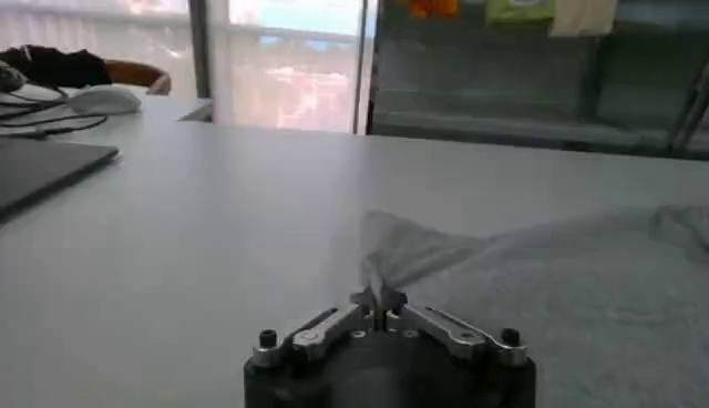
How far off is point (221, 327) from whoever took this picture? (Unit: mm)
200
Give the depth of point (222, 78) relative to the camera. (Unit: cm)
164.4
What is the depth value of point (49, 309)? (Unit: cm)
19.9
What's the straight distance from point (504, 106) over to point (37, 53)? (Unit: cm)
172.3
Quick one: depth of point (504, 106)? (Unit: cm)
138.8
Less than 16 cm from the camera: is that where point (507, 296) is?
No
